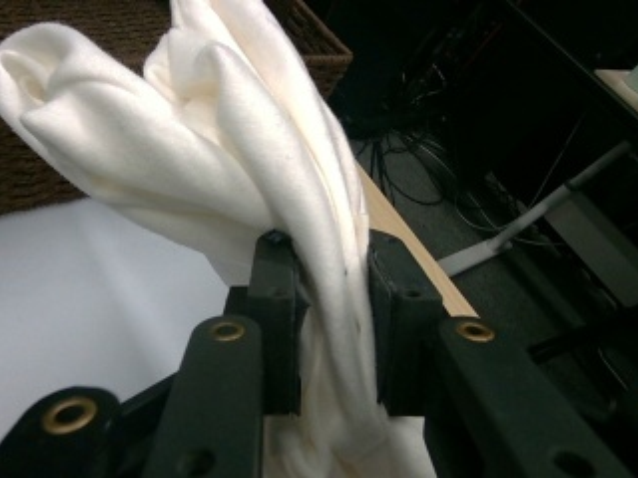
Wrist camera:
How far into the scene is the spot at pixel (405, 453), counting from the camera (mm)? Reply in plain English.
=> In this image, the depth of the spot at pixel (405, 453) is roughly 88 mm.
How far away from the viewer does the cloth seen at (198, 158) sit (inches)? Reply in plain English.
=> The camera sees the cloth seen at (198, 158) at a depth of 3.6 in.
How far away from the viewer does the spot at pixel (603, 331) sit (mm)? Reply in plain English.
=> Measured from the camera, the spot at pixel (603, 331) is 1004 mm away.
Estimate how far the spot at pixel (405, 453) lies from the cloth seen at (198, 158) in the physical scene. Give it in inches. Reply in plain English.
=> Measured point to point, the cloth seen at (198, 158) and the spot at pixel (405, 453) are 2.9 in apart.
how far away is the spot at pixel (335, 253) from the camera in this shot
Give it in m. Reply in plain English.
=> The spot at pixel (335, 253) appears at a camera distance of 0.093 m.
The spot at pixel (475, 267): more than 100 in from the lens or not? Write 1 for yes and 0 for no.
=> 0
